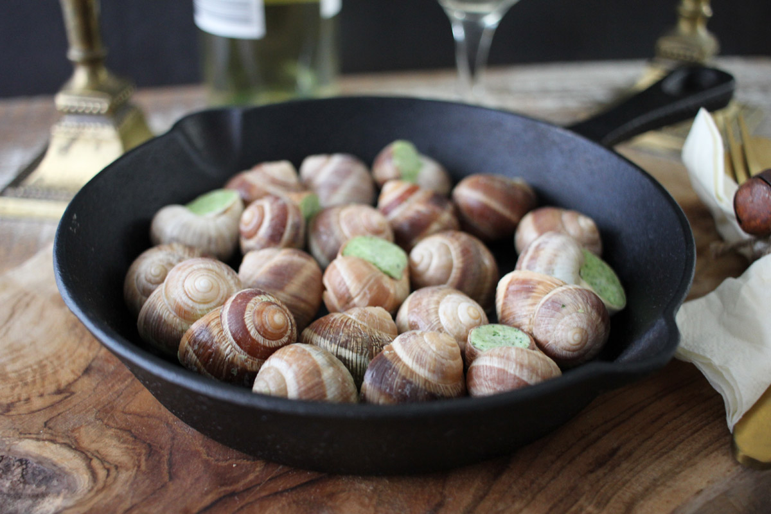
**How big is the green butter on shell at (x=378, y=254) along its longest side, in millimeters?**
26 millimetres

**Can u tell how long the brown snail shell at (x=238, y=336) is
Report lengths in millimeters.**
41 millimetres

